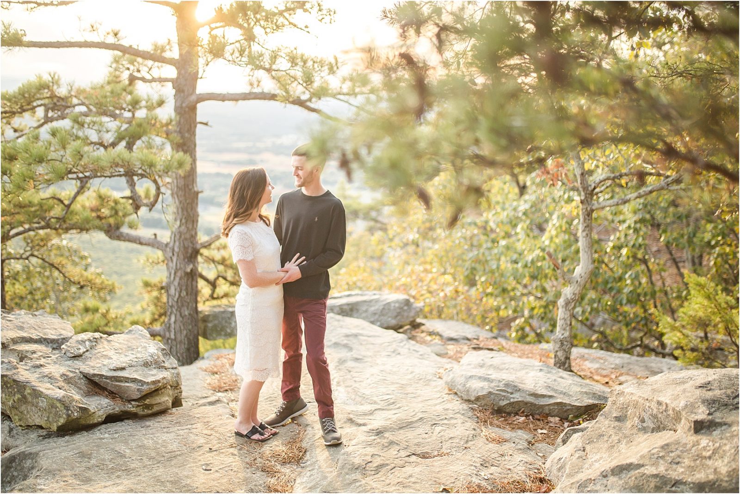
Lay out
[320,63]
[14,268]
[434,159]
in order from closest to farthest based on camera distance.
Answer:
1. [434,159]
2. [320,63]
3. [14,268]

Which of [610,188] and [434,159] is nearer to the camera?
[434,159]

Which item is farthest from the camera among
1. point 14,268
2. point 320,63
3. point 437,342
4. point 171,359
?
point 14,268

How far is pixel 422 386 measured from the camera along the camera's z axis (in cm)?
443

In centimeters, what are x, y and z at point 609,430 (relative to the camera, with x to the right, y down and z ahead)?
(127, 97, 283)

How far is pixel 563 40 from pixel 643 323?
19.9 feet

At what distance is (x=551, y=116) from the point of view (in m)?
1.87

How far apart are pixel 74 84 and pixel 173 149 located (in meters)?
1.59

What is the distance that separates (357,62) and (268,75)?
12.2 feet

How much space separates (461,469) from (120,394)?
236 cm

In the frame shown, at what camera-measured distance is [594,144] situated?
1.89 meters

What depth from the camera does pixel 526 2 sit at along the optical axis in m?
2.15

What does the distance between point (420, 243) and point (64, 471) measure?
7291mm

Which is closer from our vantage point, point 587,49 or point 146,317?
point 587,49

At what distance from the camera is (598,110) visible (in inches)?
76.6

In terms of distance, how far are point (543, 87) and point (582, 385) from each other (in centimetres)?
282

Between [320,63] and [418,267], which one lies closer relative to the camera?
[320,63]

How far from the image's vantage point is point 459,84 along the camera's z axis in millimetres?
1996

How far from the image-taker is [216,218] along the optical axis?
16.3 m

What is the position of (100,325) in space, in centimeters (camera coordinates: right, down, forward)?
(-352, 102, 696)

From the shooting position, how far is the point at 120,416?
12.2 ft

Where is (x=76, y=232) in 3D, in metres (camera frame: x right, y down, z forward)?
(-3.53, -0.17, 6.41)

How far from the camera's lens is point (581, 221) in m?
4.62
